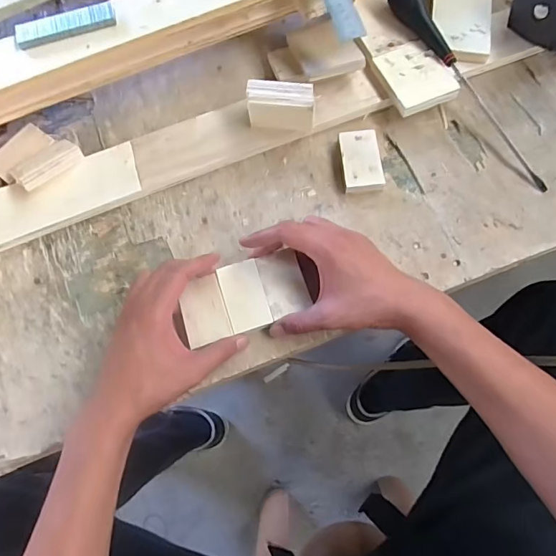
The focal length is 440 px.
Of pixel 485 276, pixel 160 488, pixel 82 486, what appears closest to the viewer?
pixel 82 486

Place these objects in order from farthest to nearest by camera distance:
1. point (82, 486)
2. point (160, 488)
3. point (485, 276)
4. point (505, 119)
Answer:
point (160, 488)
point (505, 119)
point (485, 276)
point (82, 486)

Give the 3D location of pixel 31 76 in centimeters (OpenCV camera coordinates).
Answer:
(-28.8, -23.6, 52.3)

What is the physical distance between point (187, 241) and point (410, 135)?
0.300m

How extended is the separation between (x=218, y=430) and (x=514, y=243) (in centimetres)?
86.5

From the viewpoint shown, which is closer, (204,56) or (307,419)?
(204,56)

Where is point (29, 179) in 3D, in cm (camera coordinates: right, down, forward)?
(-29.6, -11.8, 53.6)

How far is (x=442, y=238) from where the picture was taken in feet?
1.599

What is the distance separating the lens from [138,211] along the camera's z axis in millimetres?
546

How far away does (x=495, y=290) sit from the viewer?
1295 mm

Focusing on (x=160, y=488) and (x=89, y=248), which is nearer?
(x=89, y=248)

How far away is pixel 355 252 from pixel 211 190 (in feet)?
0.694

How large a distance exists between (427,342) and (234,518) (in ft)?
3.029

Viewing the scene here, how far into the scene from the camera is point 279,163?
540 millimetres

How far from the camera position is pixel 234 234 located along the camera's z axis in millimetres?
520

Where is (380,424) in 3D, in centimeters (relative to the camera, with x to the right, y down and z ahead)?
(27.2, 38.6, 117.2)

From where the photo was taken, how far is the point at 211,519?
111.7cm

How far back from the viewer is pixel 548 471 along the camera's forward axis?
1.091 feet

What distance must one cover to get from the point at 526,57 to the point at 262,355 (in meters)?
0.516

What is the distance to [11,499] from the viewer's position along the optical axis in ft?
1.816

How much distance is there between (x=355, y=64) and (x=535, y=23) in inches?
8.83

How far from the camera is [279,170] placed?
0.538m

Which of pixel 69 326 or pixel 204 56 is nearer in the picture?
pixel 69 326
